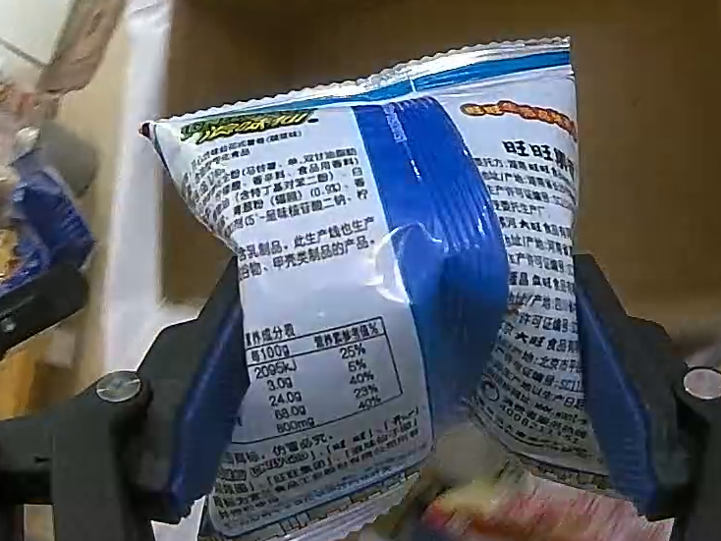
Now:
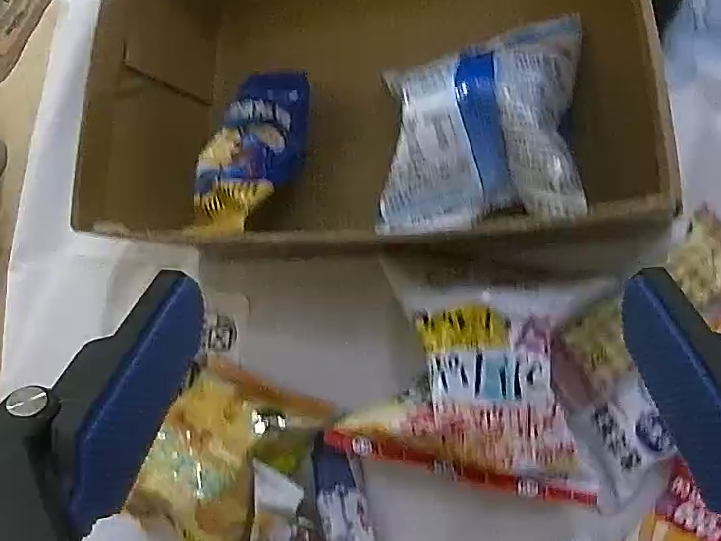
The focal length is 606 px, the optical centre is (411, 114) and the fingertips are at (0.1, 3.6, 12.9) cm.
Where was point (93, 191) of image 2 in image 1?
[176, 270]
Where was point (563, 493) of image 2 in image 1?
out of view
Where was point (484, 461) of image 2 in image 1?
out of view
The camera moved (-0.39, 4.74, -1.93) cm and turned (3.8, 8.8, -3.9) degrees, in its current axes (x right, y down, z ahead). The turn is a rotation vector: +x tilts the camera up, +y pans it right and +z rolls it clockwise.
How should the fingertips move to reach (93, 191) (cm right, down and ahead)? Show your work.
Same point in image 1: (176, 270)
Lens distortion: large, but it has little effect on this depth
Corrected for the turn = (176, 270) rotated by (-3.8, -8.8, 3.9) degrees = (42, 306)
Shift in y = 306 - 191 = 115 px
Pixels from centre = 306 - 114 = 192 px
Depth = (focal length * move down - pixels from centre * move ahead) / shift = (606 * 4.74 - 192 * (-1.93)) / 115 = (2872.44 - (-370.56)) / 115 = 3243 / 115 = 28.2 cm
Right of the camera ~ -16.5 cm
Down from the camera ~ 4.0 cm
From the fingertips = (right, down, depth) - fingertips = (-16.5, 4.0, 28.2) - (0.1, 3.6, 12.9) = (-16.6, 0.4, 15.3) cm
Between the fingers? no
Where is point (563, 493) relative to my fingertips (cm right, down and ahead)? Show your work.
Same point in image 1: out of view, so can't triangulate
Depth ~ 18.3 cm
Right of the camera ~ 5.5 cm
Down from the camera ~ 13.7 cm
From the fingertips = (right, down, depth) - fingertips = (5.5, 13.7, 18.3) - (0.1, 3.6, 12.9) = (5.4, 10.1, 5.4) cm
Between the fingers? no
